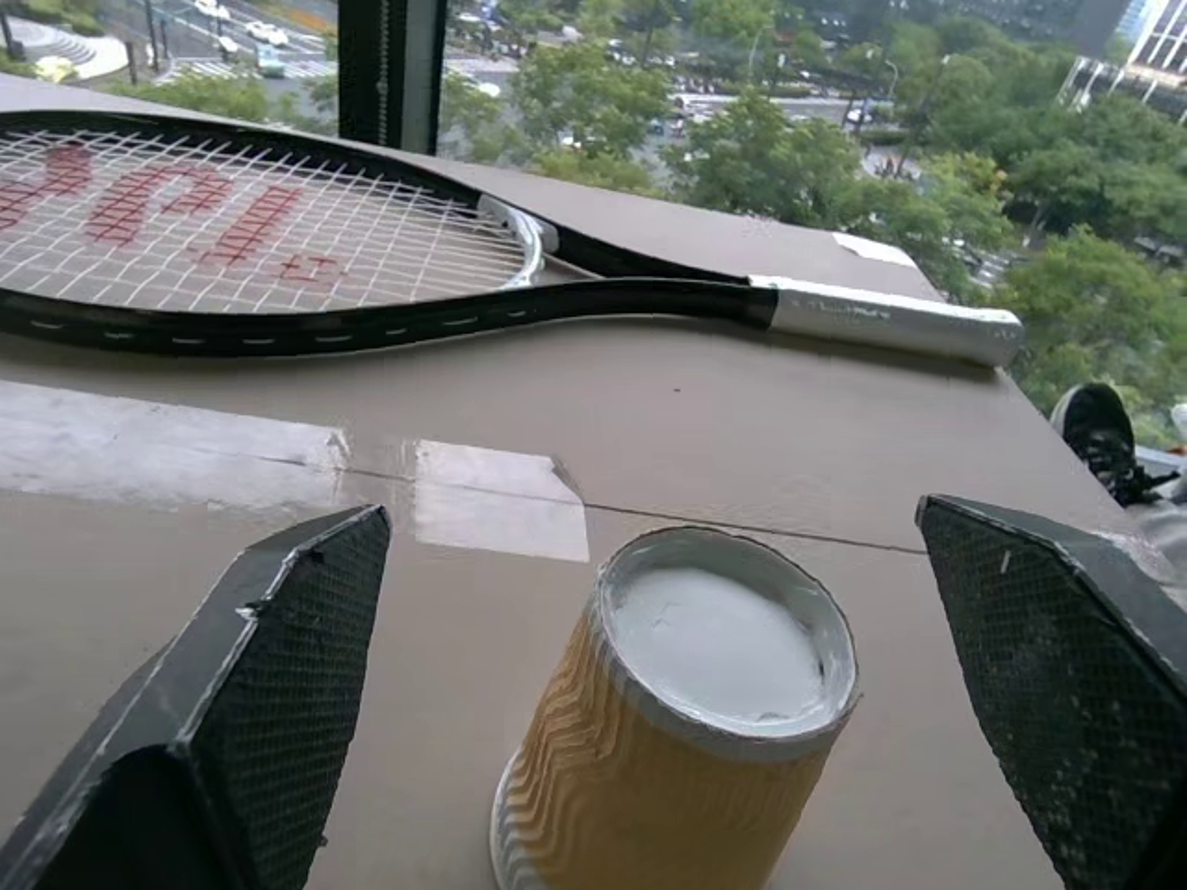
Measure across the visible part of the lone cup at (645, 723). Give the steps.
Real size ≈ 5.3 cm
Endpoints: (551, 678), (807, 800)
Apparent size = sqrt((807 - 551)^2 + (800 - 678)^2) = 284 px
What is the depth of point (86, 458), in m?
0.241
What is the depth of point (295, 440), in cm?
27.7
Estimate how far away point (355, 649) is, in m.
0.088
